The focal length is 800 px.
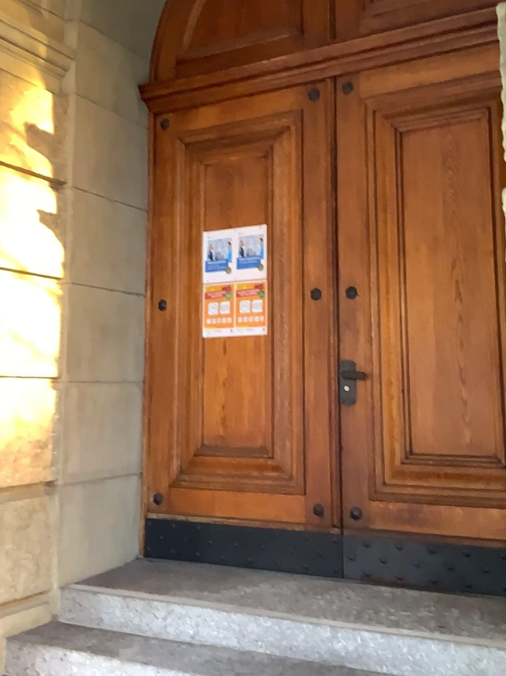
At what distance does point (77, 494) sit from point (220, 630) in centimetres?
113

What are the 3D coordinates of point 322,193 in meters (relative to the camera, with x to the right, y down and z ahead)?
(0.37, -0.77, 4.19)

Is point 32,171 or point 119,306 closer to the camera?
point 32,171

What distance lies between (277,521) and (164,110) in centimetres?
244

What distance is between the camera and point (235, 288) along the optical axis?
14.4 feet

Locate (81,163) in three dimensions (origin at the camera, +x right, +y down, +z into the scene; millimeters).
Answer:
(-919, -933, 4253)

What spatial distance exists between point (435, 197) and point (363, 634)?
2008 millimetres

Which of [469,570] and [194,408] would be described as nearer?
[469,570]

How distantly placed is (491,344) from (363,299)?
2.26 ft

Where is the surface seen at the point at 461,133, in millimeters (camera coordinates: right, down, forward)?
(1019, -998, 3808)

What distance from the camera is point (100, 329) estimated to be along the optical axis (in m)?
4.35

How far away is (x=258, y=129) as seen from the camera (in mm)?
4402

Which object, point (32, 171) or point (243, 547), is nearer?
point (32, 171)

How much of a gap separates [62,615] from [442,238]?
254 centimetres

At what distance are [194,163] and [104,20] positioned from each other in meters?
0.96

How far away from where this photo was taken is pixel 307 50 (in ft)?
13.9

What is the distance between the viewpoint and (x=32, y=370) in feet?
12.9

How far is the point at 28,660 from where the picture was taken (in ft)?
11.8

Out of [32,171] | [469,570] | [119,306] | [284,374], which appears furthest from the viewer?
[119,306]

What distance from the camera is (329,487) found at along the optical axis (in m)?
4.08

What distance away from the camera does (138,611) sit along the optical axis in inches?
146

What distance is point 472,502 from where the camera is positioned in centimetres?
370

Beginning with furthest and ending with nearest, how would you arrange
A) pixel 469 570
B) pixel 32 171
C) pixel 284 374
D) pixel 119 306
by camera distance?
pixel 119 306, pixel 284 374, pixel 32 171, pixel 469 570
